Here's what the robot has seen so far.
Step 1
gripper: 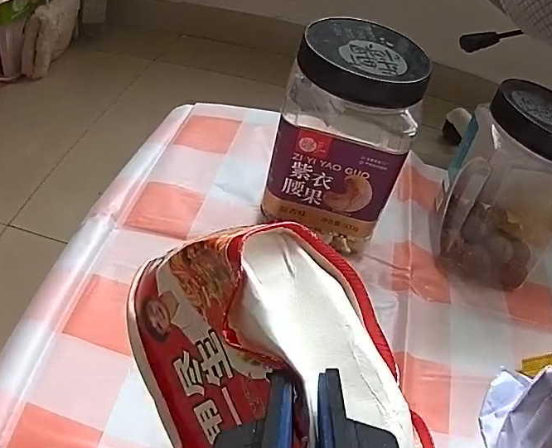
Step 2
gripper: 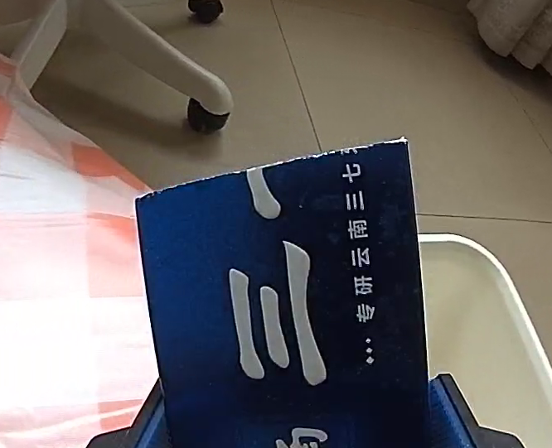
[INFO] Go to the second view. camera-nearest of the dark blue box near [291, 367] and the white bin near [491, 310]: dark blue box
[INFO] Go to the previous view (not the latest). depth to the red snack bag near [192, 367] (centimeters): 13
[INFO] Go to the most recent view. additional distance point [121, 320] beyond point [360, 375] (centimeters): 16
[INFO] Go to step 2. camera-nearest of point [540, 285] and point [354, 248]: point [354, 248]
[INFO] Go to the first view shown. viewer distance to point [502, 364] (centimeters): 36
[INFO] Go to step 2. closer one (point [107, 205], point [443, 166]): point [107, 205]
